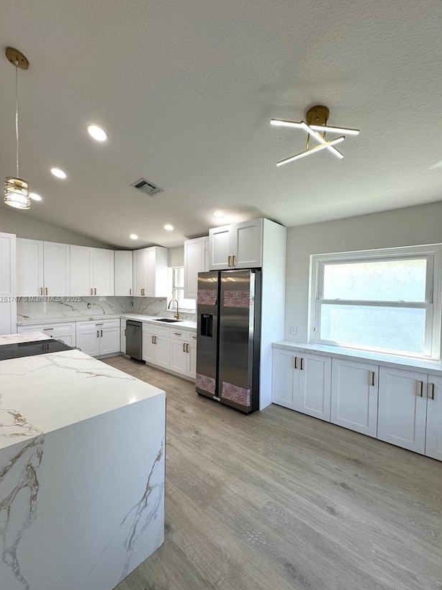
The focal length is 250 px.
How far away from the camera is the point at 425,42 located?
48.3 inches

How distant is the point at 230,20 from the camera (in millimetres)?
1263

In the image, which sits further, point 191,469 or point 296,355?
point 296,355

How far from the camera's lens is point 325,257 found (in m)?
3.21

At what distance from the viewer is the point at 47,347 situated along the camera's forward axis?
7.71 ft

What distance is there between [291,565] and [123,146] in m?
3.31

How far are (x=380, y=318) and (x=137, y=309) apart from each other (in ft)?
16.6

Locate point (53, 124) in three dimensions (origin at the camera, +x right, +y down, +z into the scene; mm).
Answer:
(-1484, -1506, 2200)

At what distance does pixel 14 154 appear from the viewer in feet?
9.10

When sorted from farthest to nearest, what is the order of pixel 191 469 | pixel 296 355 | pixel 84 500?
pixel 296 355 → pixel 191 469 → pixel 84 500

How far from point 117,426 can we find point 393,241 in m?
3.02

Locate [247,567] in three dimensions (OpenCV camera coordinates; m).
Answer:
(0.14, 1.46, 1.30)

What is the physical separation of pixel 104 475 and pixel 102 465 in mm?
54

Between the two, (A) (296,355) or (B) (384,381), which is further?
(A) (296,355)

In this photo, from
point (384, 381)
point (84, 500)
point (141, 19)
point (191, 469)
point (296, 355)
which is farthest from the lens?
point (296, 355)

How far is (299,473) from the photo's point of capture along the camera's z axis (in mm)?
2021

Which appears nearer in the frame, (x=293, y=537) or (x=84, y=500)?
(x=84, y=500)

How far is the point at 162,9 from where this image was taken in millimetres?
1255

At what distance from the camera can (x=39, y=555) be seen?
96 cm

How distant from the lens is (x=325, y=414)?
9.25 ft

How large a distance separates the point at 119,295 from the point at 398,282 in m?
5.03

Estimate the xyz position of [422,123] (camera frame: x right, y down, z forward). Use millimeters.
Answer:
(1310, -1111, 1642)

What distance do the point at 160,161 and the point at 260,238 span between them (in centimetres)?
137
